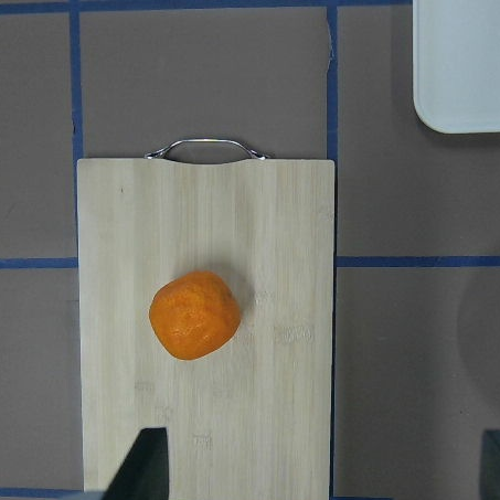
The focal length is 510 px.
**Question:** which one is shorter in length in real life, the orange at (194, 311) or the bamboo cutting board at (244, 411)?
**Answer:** The orange.

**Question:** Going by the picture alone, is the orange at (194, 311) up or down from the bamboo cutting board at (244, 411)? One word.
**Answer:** Up.

